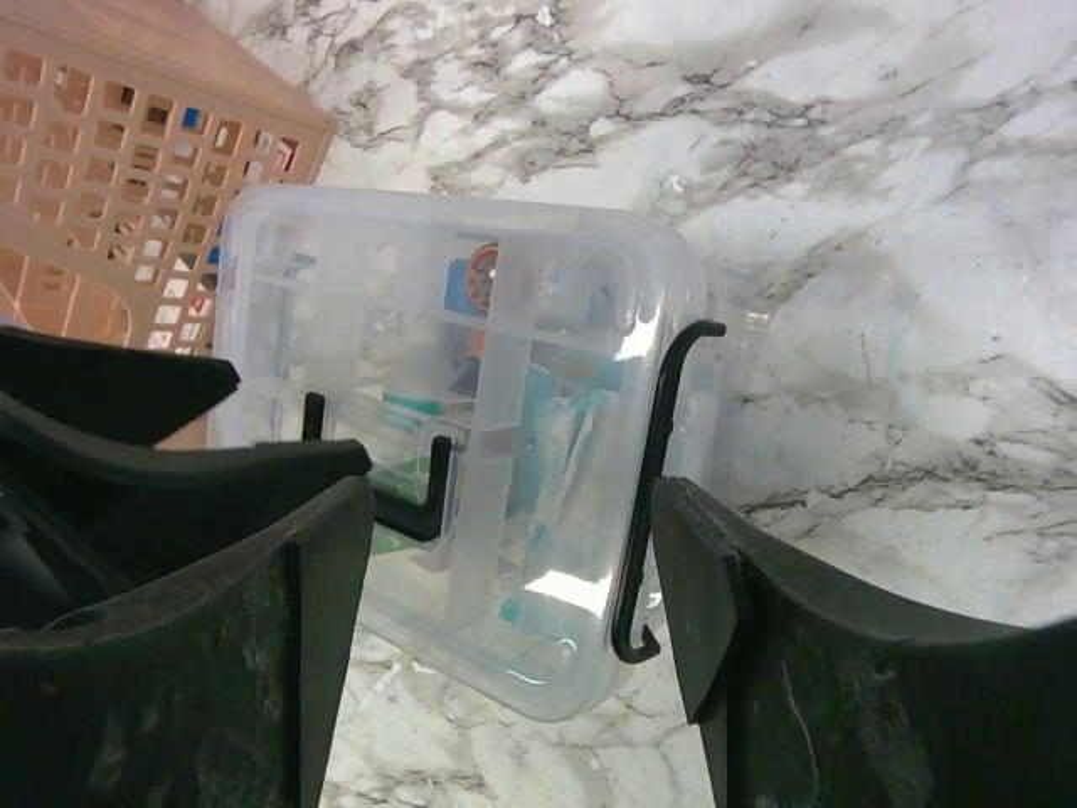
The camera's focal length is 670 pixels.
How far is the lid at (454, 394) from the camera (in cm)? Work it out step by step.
Actual size ≈ 16.7 cm
Edge pixels: (431, 662), (472, 199)
Size in pixels = √((472 - 431)² + (662 - 199)²) = 465 px
Depth = focal length · actual size / size in pixels = 670 · 16.7 / 465 = 24.1 cm
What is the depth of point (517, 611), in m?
0.23
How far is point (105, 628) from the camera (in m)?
0.07
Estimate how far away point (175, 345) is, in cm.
46.1
